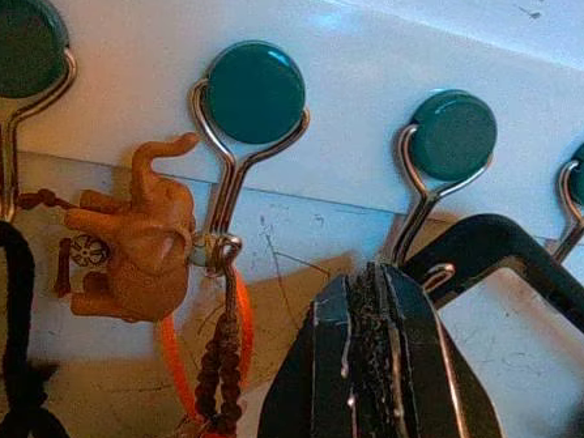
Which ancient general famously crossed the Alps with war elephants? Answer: Hannibal of Carthage
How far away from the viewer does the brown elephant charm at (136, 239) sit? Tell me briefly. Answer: 3.8 inches or so.
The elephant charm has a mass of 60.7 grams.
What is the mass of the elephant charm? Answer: The elephant charm has a mass of 60.7 grams.
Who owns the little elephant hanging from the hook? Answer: The photo doesn't show who owns the elephant, so I can't tell.
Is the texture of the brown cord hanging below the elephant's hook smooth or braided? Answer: Braided
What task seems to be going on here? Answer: Hanging or picking items from hooks
